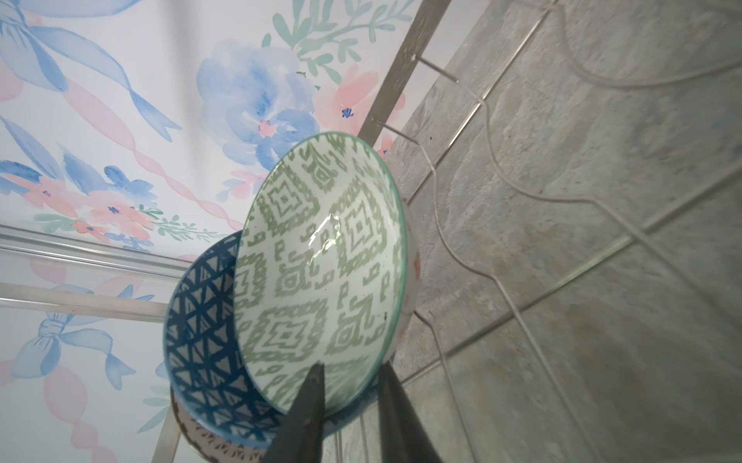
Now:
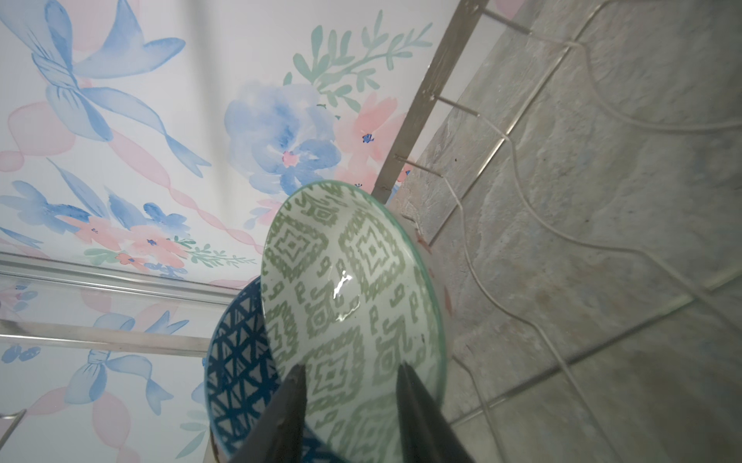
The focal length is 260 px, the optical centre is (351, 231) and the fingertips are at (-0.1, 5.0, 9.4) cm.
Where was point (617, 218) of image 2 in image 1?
[566, 188]
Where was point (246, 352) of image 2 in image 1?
[211, 311]
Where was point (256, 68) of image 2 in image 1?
[233, 27]
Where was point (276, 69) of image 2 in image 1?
[255, 29]
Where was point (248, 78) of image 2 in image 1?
[224, 36]
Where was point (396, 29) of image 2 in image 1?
out of view
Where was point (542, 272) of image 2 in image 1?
[499, 240]
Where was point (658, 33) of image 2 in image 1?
[614, 19]
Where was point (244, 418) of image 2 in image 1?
[206, 373]
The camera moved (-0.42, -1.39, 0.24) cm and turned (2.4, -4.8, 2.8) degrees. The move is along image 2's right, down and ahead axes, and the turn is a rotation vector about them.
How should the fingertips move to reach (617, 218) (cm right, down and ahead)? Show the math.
In image 1: (566, 188)
Lens distortion: small
Without the rotation = (566, 188) rotated by (-2.4, 4.8, -2.8) degrees = (601, 185)
Disparity in y = 185 - 218 = -33 px
Pixels from centre = 185 - 231 = -46 px
Depth = (focal length × move down - pixels from centre × move ahead) / disparity = (260 × (-1.39) - (-46) × 0.24) / (-33) = (-361.4 - (-11.04)) / (-33) = -350.36 / (-33) = 10.6 cm
Right of the camera = (x - centre x) × depth / focal length = (617 - 351) × 10.6 / 260 = 10.8 cm
Down from the camera = (y - centre y) × depth / focal length = (218 - 231) × 10.6 / 260 = -0.5 cm
Offset = (right, down, depth) - fingertips = (10.8, -0.5, 10.6) - (-0.1, 5.0, 9.4) = (10.9, -5.5, 1.2) cm
If I closed now, would that point be between the fingertips? no
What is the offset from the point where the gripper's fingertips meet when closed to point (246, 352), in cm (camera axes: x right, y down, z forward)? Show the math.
In image 1: (211, 311)
Lens distortion: small, but non-square pixels can throw off triangulation
Depth by eye ≈ 14.0 cm
Right of the camera ≈ -5.6 cm
Down from the camera ≈ 6.1 cm
Offset = (right, down, depth) - fingertips = (-5.6, 6.1, 14.0) - (-0.1, 5.0, 9.4) = (-5.5, 1.1, 4.6) cm
If I closed now, would that point be between the fingertips? no
